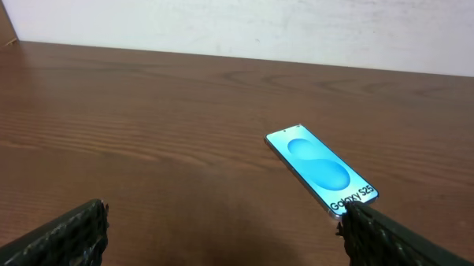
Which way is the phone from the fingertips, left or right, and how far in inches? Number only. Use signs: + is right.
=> 5.2
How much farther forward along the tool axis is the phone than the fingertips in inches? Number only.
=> 6.7
